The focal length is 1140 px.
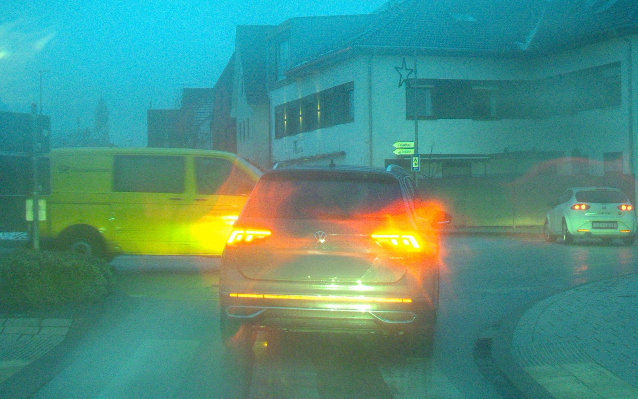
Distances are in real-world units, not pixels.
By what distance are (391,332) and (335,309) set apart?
47cm

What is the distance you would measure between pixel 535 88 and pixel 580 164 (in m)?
4.74

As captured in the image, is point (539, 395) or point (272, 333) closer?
point (539, 395)

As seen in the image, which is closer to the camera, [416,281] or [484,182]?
[416,281]

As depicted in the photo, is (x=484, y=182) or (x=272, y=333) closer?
(x=272, y=333)

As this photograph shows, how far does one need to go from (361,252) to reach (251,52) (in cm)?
6362

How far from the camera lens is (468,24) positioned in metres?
51.2

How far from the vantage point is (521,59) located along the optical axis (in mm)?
49607

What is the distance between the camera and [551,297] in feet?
49.7

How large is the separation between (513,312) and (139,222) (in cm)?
652

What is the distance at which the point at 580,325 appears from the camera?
11.5 meters

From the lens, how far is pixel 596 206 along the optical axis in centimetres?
2721

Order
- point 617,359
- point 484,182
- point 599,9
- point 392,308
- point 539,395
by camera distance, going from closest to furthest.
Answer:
point 539,395 → point 392,308 → point 617,359 → point 484,182 → point 599,9

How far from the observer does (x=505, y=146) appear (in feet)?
162

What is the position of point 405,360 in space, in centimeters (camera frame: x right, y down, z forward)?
(72, 134, 933)

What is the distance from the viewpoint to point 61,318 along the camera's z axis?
1097 centimetres

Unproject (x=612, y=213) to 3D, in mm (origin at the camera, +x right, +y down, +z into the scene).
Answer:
(7046, 437, 27129)

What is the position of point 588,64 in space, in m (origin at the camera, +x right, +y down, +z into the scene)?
(10.99, -5.25, 46.11)

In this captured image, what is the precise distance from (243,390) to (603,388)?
2.64 m

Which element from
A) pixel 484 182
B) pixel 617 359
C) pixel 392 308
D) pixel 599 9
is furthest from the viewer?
pixel 599 9

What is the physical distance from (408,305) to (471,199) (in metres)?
35.1

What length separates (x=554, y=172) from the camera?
49.5 meters

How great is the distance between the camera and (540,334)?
36.4 ft
